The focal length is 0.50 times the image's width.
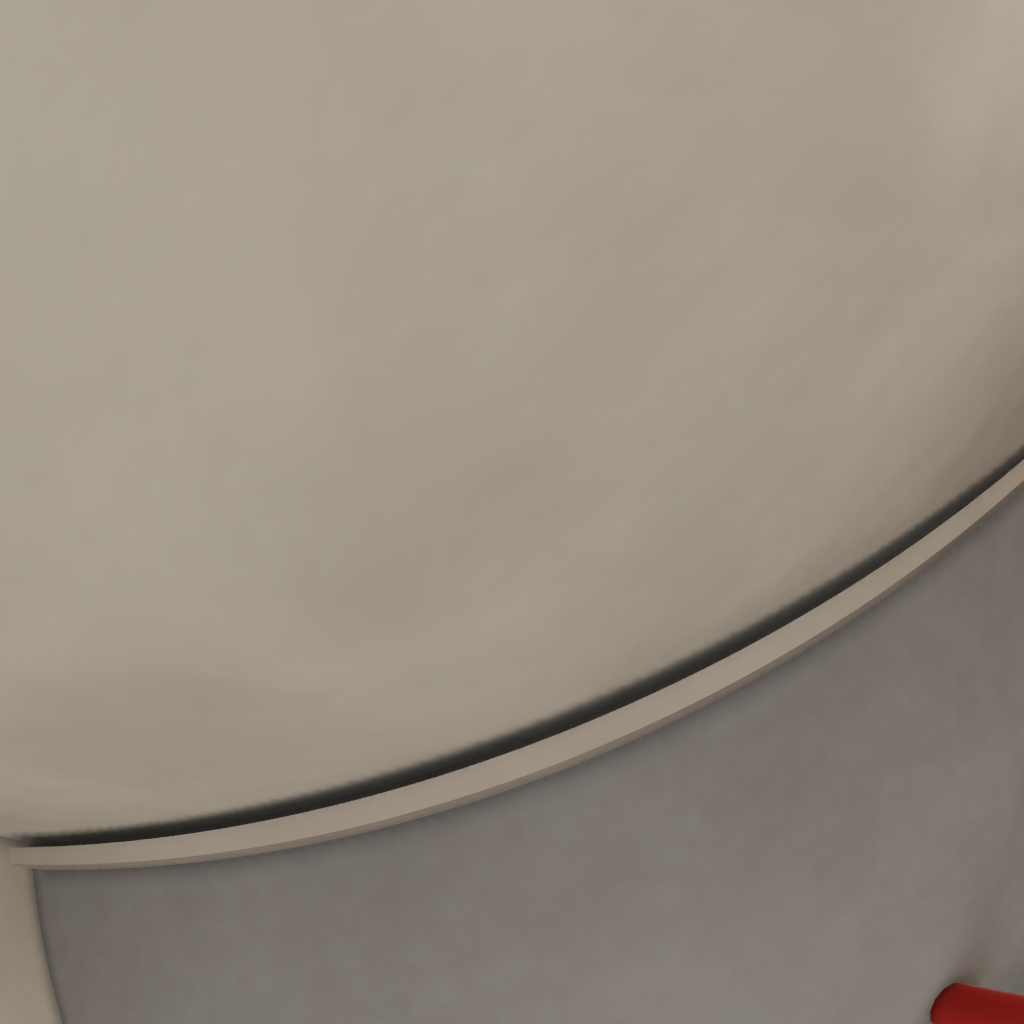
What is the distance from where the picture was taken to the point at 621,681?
0.676 meters

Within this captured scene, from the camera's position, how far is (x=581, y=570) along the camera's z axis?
36.9 centimetres

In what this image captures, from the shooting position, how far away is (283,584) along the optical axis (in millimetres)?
263

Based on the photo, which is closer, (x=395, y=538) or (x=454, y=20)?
(x=454, y=20)

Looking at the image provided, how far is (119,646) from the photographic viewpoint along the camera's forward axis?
0.821 ft

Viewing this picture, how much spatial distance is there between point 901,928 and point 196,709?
40.78 inches

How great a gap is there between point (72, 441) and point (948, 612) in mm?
1236

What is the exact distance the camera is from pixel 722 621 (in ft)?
2.090

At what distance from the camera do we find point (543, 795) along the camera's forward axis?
0.706 m

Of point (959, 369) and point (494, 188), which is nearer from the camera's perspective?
point (494, 188)

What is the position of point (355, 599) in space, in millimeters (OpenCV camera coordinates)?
(-96, 54, 298)

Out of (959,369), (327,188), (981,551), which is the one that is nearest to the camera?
(327,188)

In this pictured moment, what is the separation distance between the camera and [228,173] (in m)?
0.110

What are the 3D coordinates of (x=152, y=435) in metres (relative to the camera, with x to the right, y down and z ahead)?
(-0.143, -0.030, 0.165)

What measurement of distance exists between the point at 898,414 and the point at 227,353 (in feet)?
1.703

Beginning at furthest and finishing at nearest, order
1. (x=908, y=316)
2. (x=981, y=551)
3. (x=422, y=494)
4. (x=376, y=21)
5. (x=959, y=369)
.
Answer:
(x=981, y=551), (x=959, y=369), (x=908, y=316), (x=422, y=494), (x=376, y=21)

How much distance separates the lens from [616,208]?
0.537 feet

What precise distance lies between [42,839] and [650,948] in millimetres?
1280

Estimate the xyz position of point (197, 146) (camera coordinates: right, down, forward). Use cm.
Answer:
(-9.1, -10.5, 9.9)

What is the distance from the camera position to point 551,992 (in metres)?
0.511

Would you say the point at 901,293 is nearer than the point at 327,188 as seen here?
No

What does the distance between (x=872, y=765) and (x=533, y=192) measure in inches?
36.81

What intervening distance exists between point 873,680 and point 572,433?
83.9 cm
